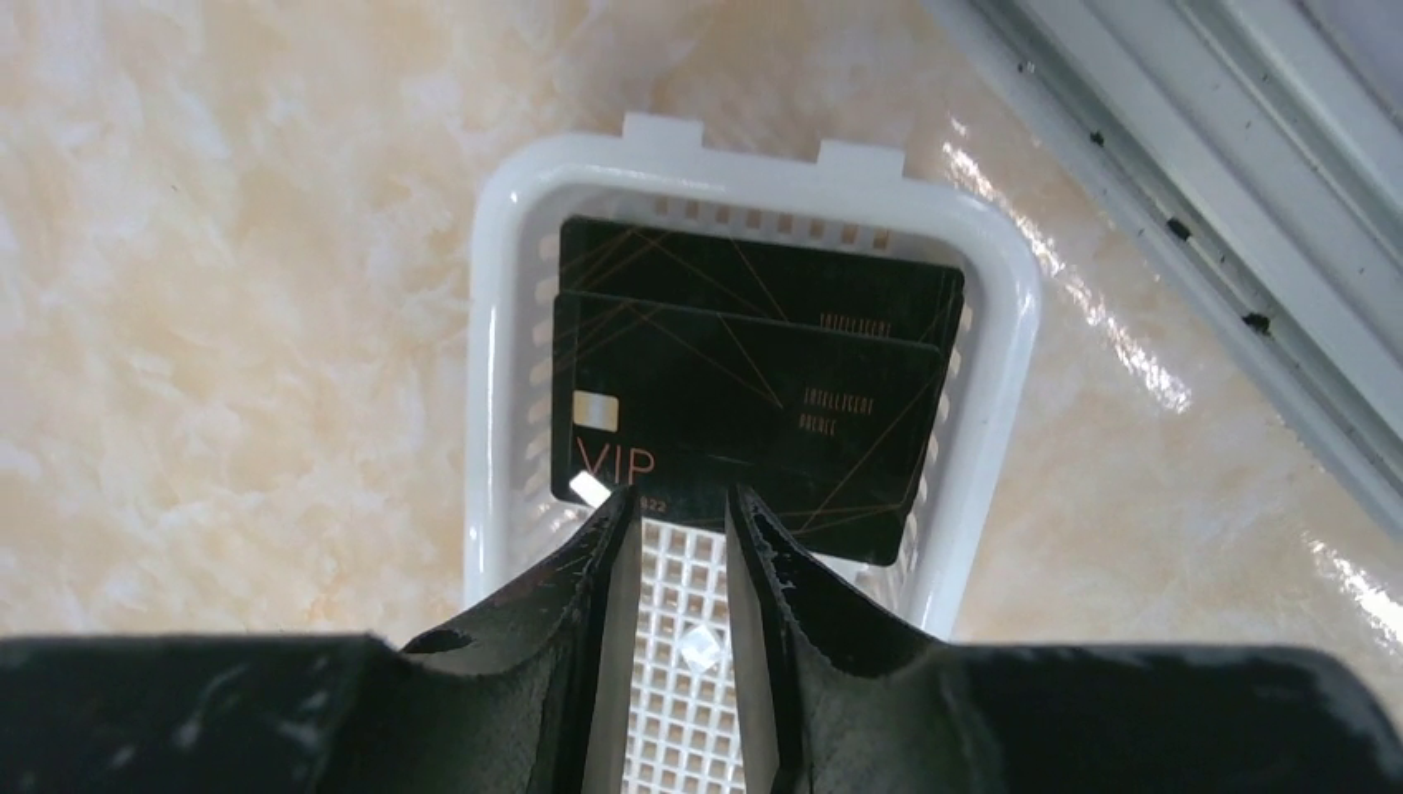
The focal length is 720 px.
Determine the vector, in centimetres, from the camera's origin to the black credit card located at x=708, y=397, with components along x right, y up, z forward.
(0.2, 0.1, 16.2)
